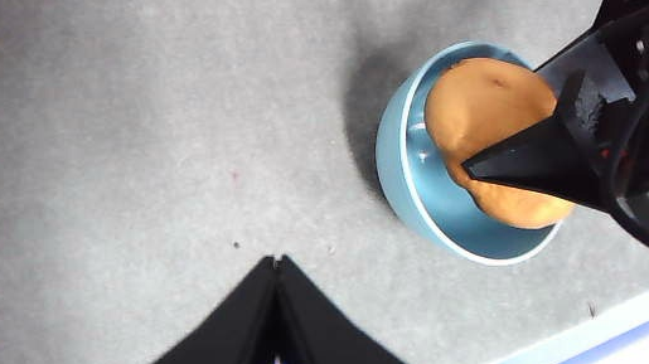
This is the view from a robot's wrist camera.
Query: depth of the bowl seen at <405, 160>
I need it in centimeters. Say it as you would aloud.
Result: twenty-eight centimetres
Query: In order to align with the bowl seen at <405, 160>, should the arm translate left or right?
Result: right
